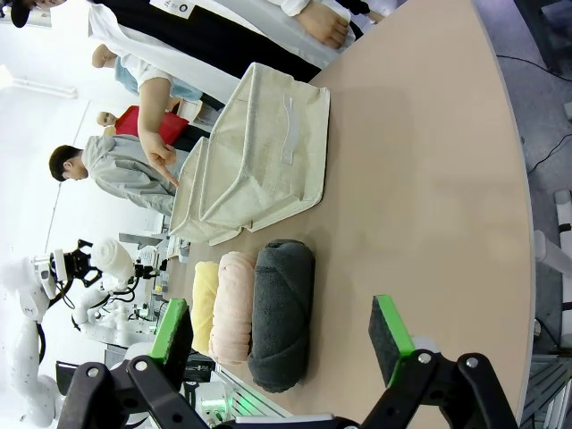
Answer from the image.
What is the distance between the camera and the spot at (377, 148)? (in meters) Just the number.
Answer:
0.40
How long would a straight line from the spot at (42, 54) to the spot at (81, 112) be? (in meters) Just the number.
Answer:
1.17
Determine whether the spot at (320, 135) or the spot at (81, 112) is closer to the camera.
Answer:
spot at (320, 135)
Farther one, the spot at (51, 54) or the spot at (38, 172)?
Answer:
spot at (38, 172)
